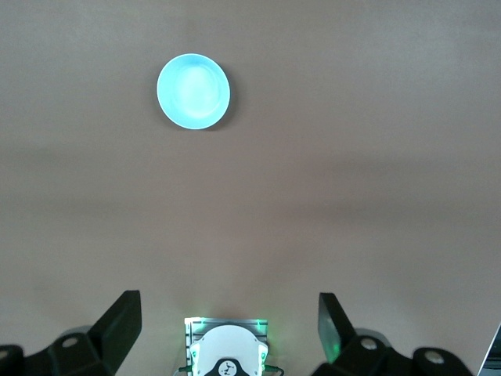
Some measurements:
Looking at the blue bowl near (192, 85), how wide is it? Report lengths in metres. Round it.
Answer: 0.12 meters
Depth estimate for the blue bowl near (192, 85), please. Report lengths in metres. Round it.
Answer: 0.53 meters
